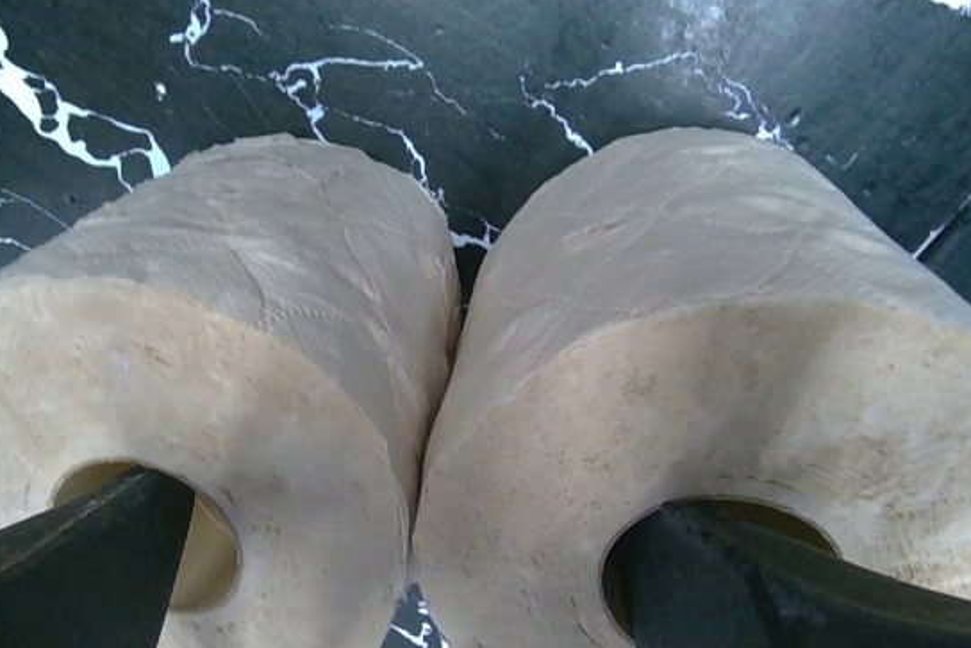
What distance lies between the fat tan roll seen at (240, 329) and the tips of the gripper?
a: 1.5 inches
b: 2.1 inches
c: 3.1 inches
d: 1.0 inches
b: 2.1 inches
